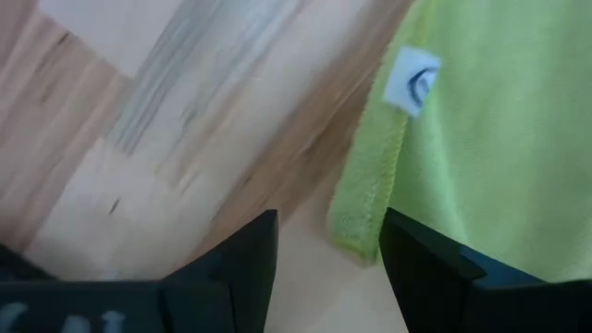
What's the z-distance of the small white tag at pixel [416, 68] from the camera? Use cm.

10.4 centimeters.

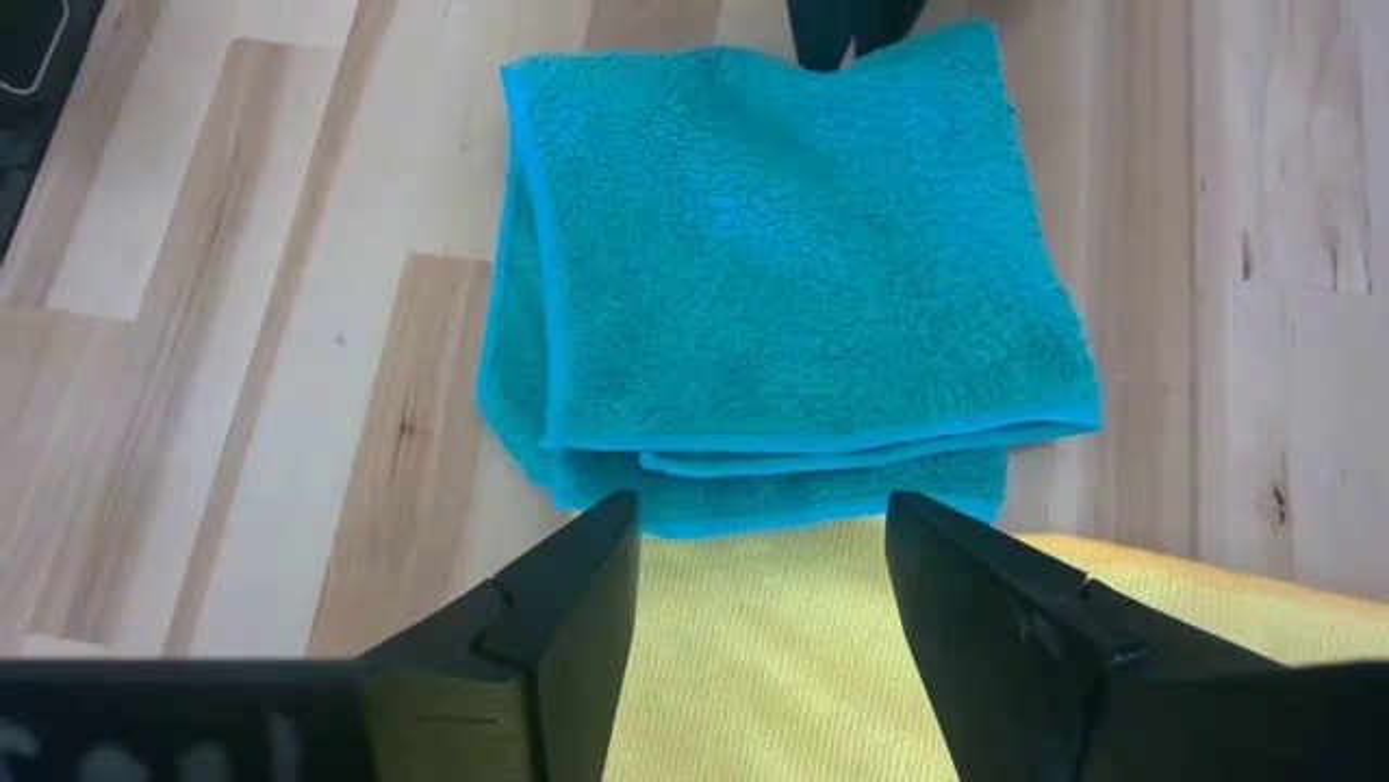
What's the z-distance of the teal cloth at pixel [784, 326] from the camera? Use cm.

20.2 centimeters.

